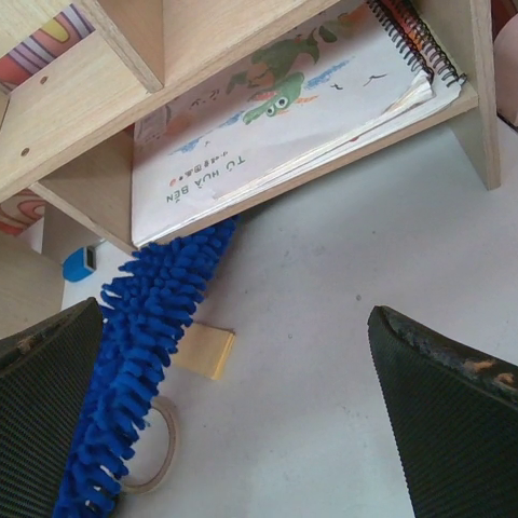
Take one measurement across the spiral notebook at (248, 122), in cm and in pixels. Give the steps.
Real size ≈ 30.0 cm
Opposite edges: (132, 178), (432, 36)
Size in pixels = √((432 − 132)² + (178 − 36)²) = 332 px
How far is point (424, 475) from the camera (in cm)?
10.7
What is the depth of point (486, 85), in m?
0.296
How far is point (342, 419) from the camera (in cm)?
36.9
